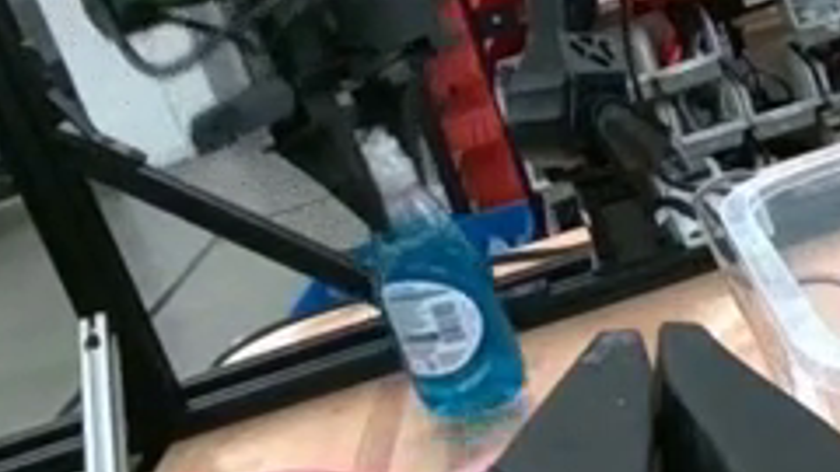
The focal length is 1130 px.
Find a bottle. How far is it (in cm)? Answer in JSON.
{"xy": [439, 309], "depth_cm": 64.2}
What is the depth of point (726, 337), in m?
0.667
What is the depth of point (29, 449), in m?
0.851
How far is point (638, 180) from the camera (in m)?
0.767
